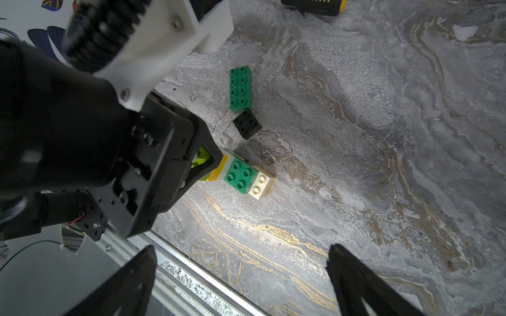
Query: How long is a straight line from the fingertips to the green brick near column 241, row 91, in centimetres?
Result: 23.1
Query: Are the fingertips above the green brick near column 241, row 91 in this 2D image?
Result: no
